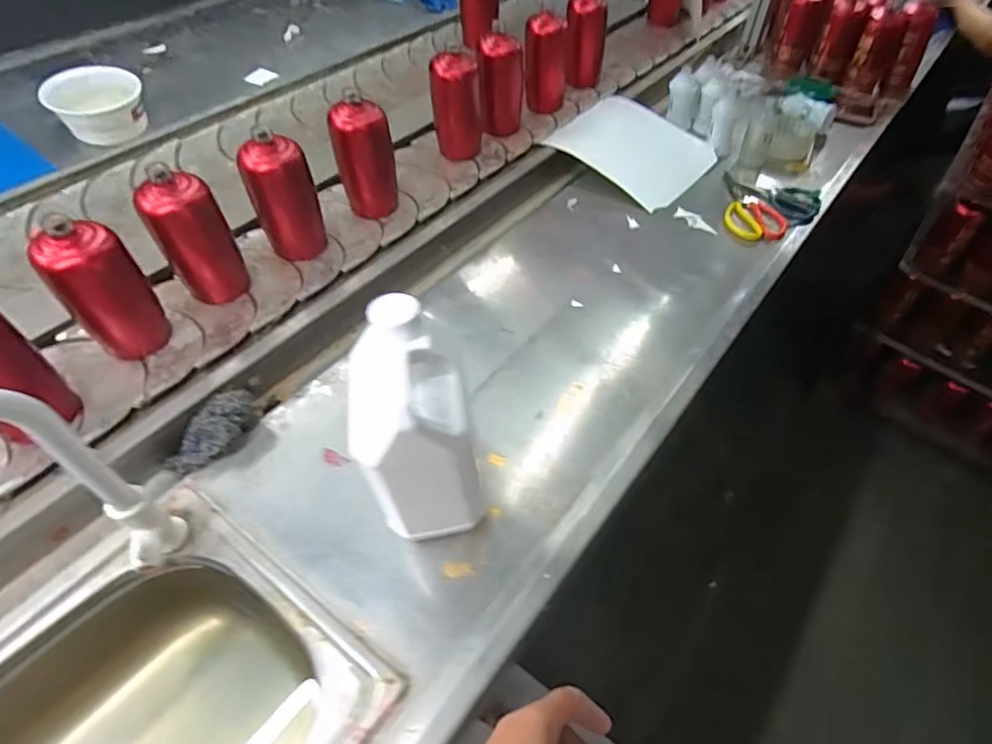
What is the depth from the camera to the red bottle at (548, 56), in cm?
112.3
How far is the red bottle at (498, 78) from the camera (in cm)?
105.8
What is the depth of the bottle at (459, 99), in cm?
100.0
